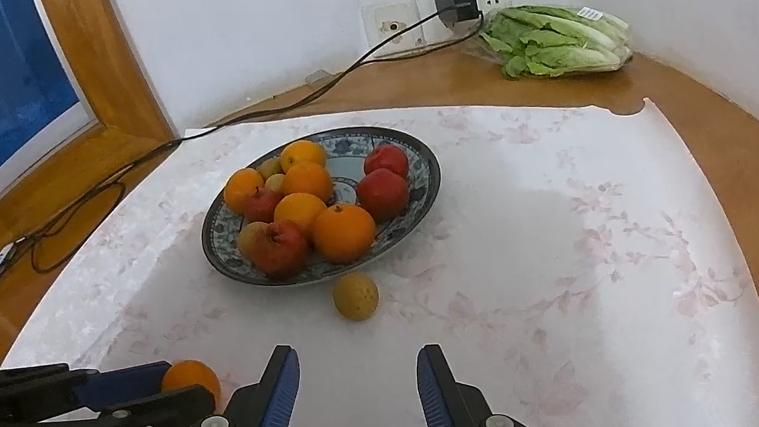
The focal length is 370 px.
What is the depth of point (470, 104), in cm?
35.0
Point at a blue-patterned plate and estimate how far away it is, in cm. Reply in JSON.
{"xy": [347, 148], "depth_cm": 30.7}
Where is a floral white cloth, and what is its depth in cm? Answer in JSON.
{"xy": [573, 270], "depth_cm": 17.8}
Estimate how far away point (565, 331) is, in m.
0.157
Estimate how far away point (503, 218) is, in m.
0.219
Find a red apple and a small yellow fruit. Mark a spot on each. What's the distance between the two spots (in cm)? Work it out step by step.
Red apple: pixel (380, 191), depth ~ 21.6 cm
Small yellow fruit: pixel (354, 291), depth ~ 18.6 cm
Gap across the image ~ 5.9 cm
Depth gap = 21.6 - 18.6 = 3.0 cm
Total distance = sqrt(gap across the image**2 + depth gap**2) = sqrt(5.9**2 + 3.0**2) = 6.6 cm
